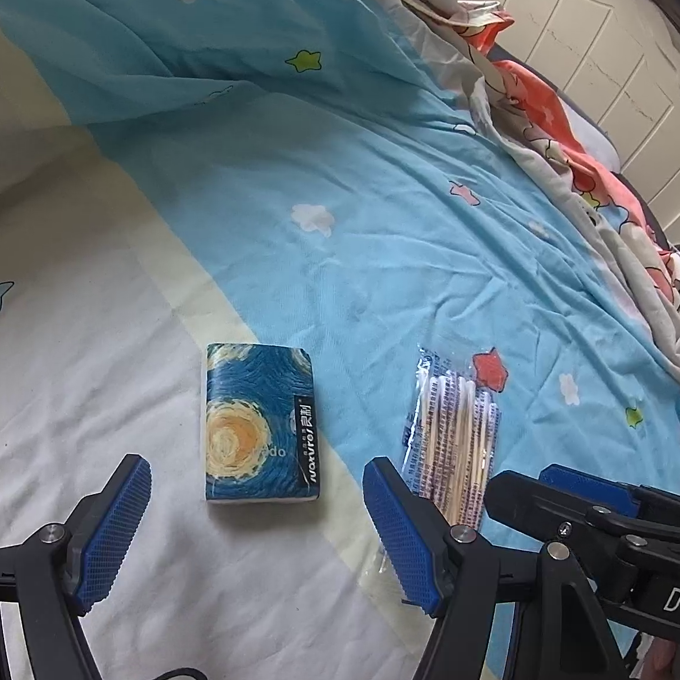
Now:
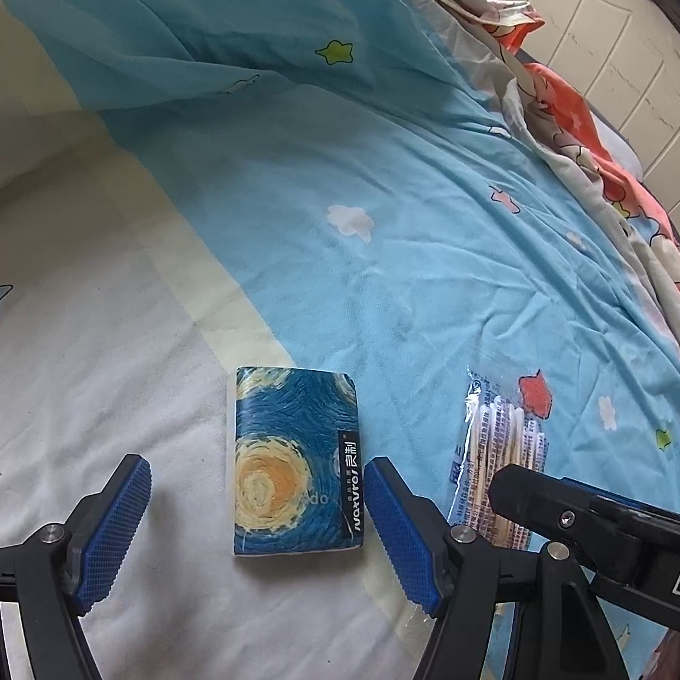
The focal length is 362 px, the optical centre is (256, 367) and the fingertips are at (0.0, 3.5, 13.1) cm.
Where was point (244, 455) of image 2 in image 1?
[213, 415]
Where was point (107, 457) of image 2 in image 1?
[98, 427]
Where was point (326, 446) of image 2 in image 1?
[283, 407]
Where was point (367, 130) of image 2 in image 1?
[333, 133]
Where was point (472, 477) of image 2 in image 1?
[422, 440]
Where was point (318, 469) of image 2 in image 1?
[276, 426]
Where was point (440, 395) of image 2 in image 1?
[392, 368]
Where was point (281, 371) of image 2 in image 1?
[244, 346]
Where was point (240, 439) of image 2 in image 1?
[210, 402]
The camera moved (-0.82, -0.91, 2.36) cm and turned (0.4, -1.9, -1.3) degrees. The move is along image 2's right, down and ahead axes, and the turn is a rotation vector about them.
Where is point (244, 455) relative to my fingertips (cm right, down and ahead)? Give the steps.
In image 1: (213, 415)
Lens distortion: small
Corrected for the turn = (213, 415) rotated by (-0.4, 1.9, 1.3) degrees = (224, 417)
Disparity in y = 417 - 455 = -38 px
Pixels from centre = 417 - 367 = 50 px
Depth = (focal length · move down - pixels from centre · move ahead) / disparity = (362 · (-0.91) - 50 · 2.36) / (-38) = (-329.42 - 118) / (-38) = -447.42 / (-38) = 11.8 cm
Right of the camera = (x - centre x) · depth / focal length = (244 - 256) · 11.8 / 362 = -0.4 cm
Down from the camera = (y - centre y) · depth / focal length = (455 - 367) · 11.8 / 362 = 2.9 cm
From the fingertips = (right, down, depth) - fingertips = (-0.4, 2.9, 11.8) - (0.0, 3.5, 13.1) = (-0.4, -0.6, -1.3) cm
Is that point where the fingertips would close? yes
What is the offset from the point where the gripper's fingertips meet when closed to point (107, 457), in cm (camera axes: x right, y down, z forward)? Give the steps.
In image 1: (98, 427)
Lens distortion: too large to triangulate
Estimated depth ≈ 12.5 cm
Right of the camera ≈ -5.6 cm
Down from the camera ≈ 3.4 cm
From the fingertips = (right, down, depth) - fingertips = (-5.6, 3.4, 12.5) - (0.0, 3.5, 13.1) = (-5.6, -0.1, -0.6) cm
Is that point where the fingertips would close? no
